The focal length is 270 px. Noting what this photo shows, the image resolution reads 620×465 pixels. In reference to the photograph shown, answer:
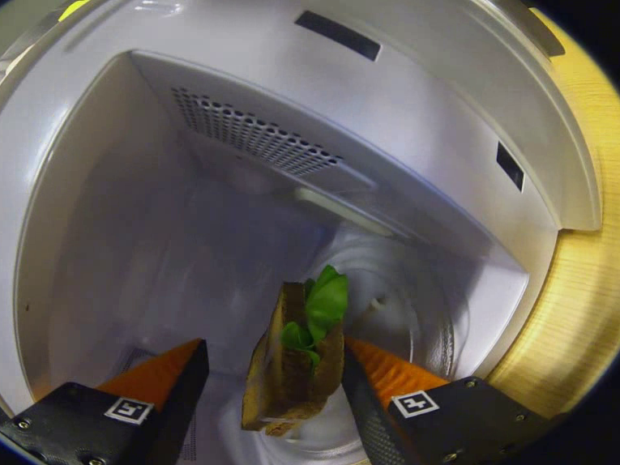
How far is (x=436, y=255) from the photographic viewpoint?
15.2cm

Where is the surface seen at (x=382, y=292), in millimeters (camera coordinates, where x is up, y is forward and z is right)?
(-48, 181, 53)

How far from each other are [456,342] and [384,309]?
6.3 centimetres

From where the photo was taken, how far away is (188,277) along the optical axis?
25.3cm

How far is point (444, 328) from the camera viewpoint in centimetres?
13.0

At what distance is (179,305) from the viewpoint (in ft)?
0.833

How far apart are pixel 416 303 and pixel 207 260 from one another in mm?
202

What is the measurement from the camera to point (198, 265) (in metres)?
0.255

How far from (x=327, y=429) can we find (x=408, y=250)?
0.162 meters

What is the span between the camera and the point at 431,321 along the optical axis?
5.48 inches

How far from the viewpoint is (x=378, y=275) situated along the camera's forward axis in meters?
0.190

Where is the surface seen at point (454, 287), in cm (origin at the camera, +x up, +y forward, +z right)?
(-3.5, 13.5, 8.5)

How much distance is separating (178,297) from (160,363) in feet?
0.594

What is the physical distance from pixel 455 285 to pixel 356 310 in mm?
85

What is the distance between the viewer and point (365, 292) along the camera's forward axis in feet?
0.639

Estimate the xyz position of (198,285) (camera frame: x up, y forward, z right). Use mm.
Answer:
(-65, 257, -117)

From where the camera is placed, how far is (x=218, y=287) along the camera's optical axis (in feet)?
0.862
